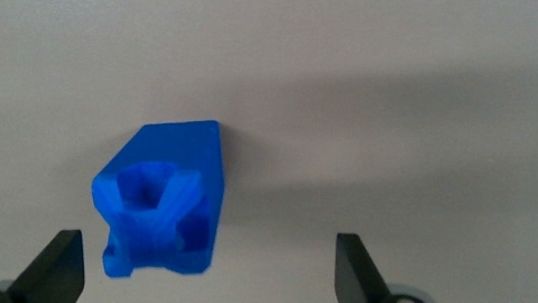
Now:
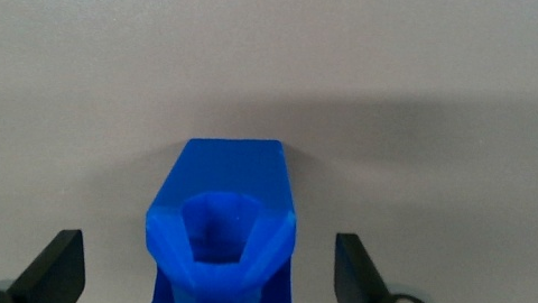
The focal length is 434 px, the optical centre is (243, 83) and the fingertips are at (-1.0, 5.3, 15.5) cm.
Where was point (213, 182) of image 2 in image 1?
[148, 155]
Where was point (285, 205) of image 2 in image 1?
[198, 167]
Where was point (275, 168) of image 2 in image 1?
[202, 141]
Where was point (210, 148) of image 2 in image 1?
[157, 131]
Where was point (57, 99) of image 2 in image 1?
[32, 102]
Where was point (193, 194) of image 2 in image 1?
[129, 165]
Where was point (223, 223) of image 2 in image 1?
[154, 185]
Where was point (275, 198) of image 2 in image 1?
[190, 162]
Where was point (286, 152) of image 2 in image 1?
[221, 129]
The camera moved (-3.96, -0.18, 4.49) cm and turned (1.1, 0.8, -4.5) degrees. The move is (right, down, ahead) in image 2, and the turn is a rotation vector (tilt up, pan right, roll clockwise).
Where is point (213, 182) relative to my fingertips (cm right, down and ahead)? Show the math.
Same point in image 1: (148, 155)
Lens distortion: small
With the camera's turn undone = (148, 155) rotated by (-1.1, -0.8, 4.5) degrees = (136, 156)
Disparity in x = 136 − 213 = -77 px
Pixels from centre = 136 − 243 = -107 px
Depth = (focal length × move right − pixels from centre × move ahead) / disparity = (434 × (-3.96) − (-107) × 4.49) / (-77) = (-1718.64 − (-480.43)) / (-77) = -1238.21 / (-77) = 16.1 cm
Right of the camera = (x − centre x) × depth / focal length = (213 − 243) × 16.1 / 434 = -1.1 cm
Down from the camera = (y − centre y) × depth / focal length = (182 − 83) × 16.1 / 434 = 3.7 cm
Offset = (right, down, depth) − fingertips = (-1.1, 3.7, 16.1) − (-1.0, 5.3, 15.5) = (-0.1, -1.6, 0.6) cm
Would the fingertips close on that exact spot? maybe
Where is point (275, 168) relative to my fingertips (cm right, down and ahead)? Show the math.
Same point in image 1: (202, 141)
Lens distortion: small
With the camera's turn undone = (202, 141) rotated by (-1.1, -0.8, 4.5) degrees = (191, 146)
Disparity in x = 191 − 275 = -84 px
Pixels from centre = 191 − 243 = -52 px
Depth = (focal length × move right − pixels from centre × move ahead) / disparity = (434 × (-3.96) − (-52) × 4.49) / (-84) = (-1718.64 − (-233.48)) / (-84) = -1485.16 / (-84) = 17.7 cm
Right of the camera = (x − centre x) × depth / focal length = (275 − 243) × 17.7 / 434 = 1.3 cm
Down from the camera = (y − centre y) × depth / focal length = (168 − 83) × 17.7 / 434 = 3.5 cm
Offset = (right, down, depth) − fingertips = (1.3, 3.5, 17.7) − (-1.0, 5.3, 15.5) = (2.3, -1.8, 2.2) cm
Would the fingertips close on that exact spot? no
